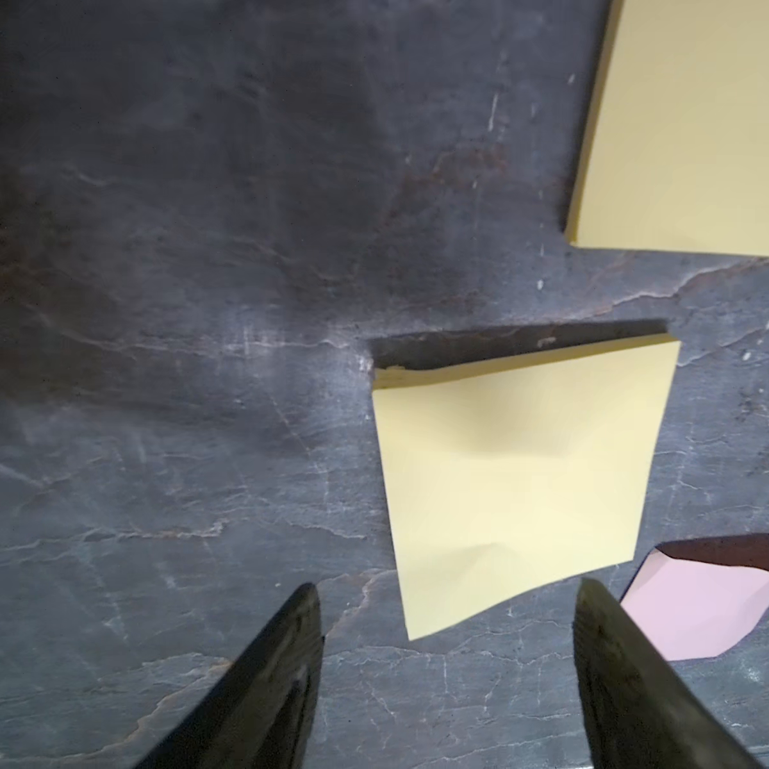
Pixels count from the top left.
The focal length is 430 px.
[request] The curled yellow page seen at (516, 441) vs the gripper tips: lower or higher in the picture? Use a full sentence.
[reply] In the picture, the curled yellow page seen at (516, 441) appears higher than the gripper tips.
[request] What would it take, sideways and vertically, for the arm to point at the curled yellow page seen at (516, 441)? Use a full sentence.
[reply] 1.7 centimetres to the right and 2.3 centimetres up should do it.
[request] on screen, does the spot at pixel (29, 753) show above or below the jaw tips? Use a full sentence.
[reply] The spot at pixel (29, 753) appears below the jaw tips in the photo.
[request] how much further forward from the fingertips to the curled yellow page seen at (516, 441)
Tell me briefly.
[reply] 2.8 centimetres from the fingertips.
